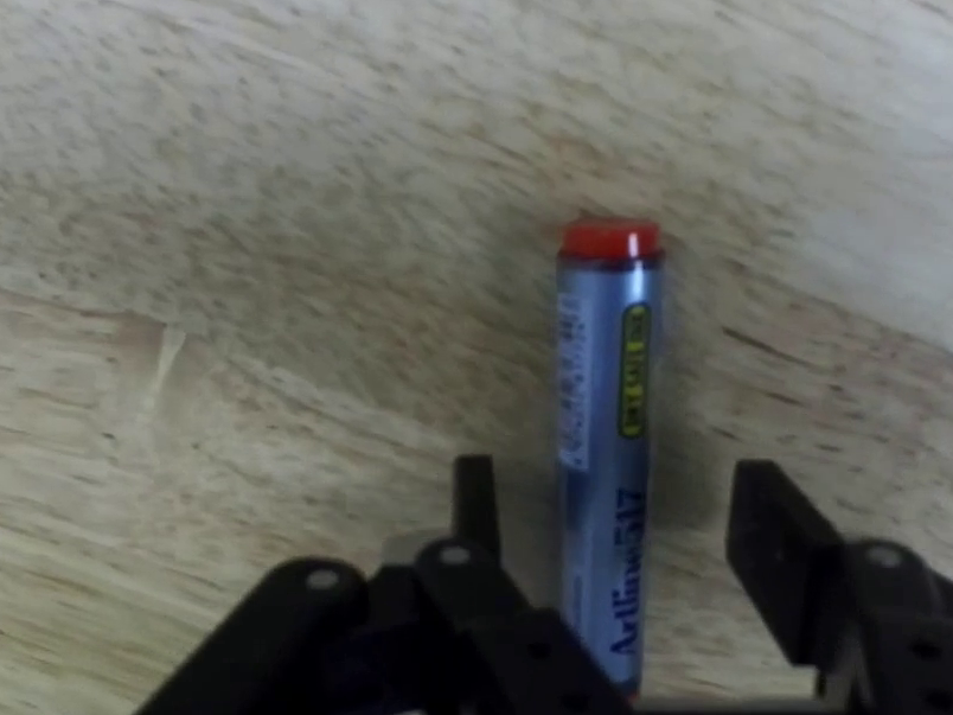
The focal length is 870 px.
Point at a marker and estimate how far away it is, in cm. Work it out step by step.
Location: (613, 254)
Endpoints: (557, 455), (649, 457)
Size in pixels = sqrt((649 - 557)^2 + (457 - 455)^2) = 92 px
Physical size: about 1.6 cm
Depth = focal length * physical size / size in pixels = 870 * 1.6 / 92 = 15.1 cm
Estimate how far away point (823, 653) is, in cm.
13.0
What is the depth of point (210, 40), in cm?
15.1
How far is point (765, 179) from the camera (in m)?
0.16
